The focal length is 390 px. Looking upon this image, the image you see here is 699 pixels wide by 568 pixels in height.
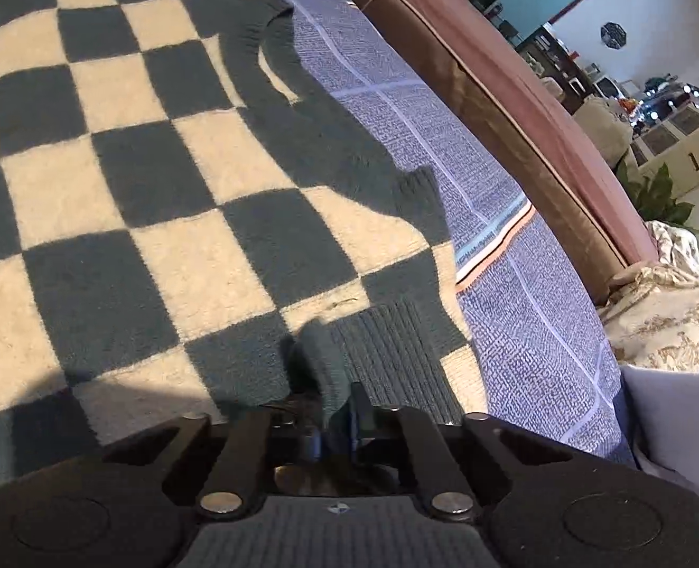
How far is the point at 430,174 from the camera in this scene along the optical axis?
0.254 m

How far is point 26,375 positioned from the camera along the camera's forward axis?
86mm

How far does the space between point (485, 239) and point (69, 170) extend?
0.868ft

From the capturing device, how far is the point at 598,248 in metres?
0.696

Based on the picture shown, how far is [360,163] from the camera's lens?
22.4 cm

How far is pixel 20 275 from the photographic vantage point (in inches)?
4.02

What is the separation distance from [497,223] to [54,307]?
0.296 meters

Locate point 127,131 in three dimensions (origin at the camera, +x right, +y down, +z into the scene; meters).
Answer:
(-0.101, -0.071, 0.151)

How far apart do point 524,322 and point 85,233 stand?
268 millimetres

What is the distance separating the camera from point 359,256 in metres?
0.187

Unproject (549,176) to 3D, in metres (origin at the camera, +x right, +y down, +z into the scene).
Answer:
(0.385, -0.210, 0.675)

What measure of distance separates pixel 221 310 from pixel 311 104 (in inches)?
6.04

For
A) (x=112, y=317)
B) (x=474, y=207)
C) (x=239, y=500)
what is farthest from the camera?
(x=474, y=207)

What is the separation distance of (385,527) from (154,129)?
0.181 metres

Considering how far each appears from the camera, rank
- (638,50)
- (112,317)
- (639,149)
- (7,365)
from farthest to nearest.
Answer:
1. (638,50)
2. (639,149)
3. (112,317)
4. (7,365)

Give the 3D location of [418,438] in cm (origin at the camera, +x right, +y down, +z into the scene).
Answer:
(1.5, 3.3, 8.0)

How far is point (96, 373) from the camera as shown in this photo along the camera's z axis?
0.326 feet

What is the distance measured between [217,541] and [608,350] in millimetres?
391

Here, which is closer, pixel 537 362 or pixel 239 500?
pixel 239 500

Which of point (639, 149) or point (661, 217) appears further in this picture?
point (639, 149)

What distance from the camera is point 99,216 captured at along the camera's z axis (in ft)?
0.423

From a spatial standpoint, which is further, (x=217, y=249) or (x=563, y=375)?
(x=563, y=375)

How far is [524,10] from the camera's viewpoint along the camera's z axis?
10.717 ft
